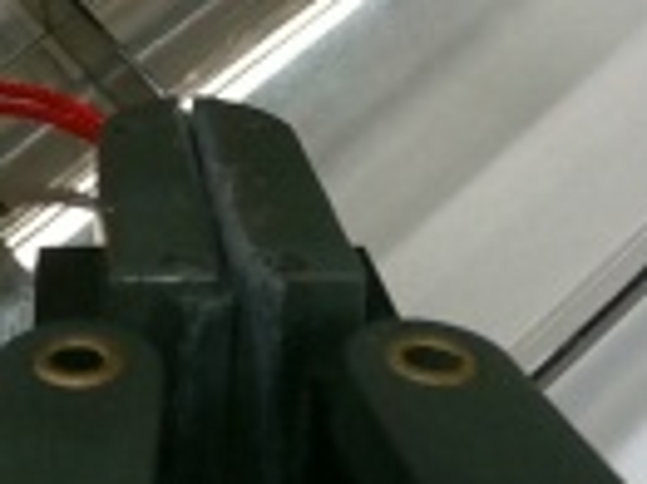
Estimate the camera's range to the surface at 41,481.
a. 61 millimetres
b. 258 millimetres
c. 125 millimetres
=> a. 61 millimetres
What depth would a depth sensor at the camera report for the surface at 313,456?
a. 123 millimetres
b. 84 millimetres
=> b. 84 millimetres
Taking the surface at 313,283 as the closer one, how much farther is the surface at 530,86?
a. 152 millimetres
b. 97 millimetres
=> b. 97 millimetres
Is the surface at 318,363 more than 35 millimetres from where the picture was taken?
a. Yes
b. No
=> a. Yes
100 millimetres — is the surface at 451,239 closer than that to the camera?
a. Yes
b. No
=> b. No
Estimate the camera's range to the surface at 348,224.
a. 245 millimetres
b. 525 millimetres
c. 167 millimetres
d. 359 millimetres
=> c. 167 millimetres
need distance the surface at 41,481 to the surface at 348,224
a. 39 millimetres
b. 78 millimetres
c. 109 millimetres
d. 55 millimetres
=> c. 109 millimetres
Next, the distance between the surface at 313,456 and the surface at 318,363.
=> 7 millimetres
